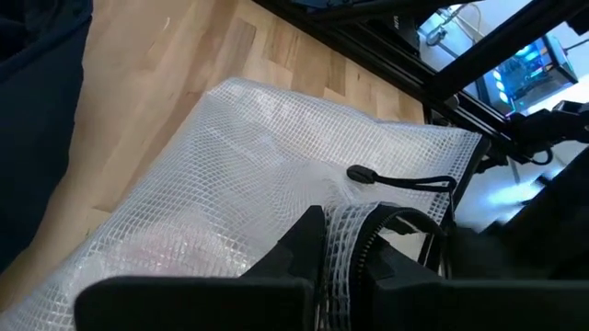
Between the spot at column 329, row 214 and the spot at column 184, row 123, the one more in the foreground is the spot at column 329, row 214.
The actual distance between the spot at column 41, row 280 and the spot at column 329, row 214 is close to 7.6 inches.
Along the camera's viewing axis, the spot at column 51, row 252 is 7.4 inches out.
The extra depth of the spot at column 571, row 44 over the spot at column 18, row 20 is 100.8 inches.
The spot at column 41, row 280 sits 7.0 inches from the camera.
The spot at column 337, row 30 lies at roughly 17.0 inches from the camera.
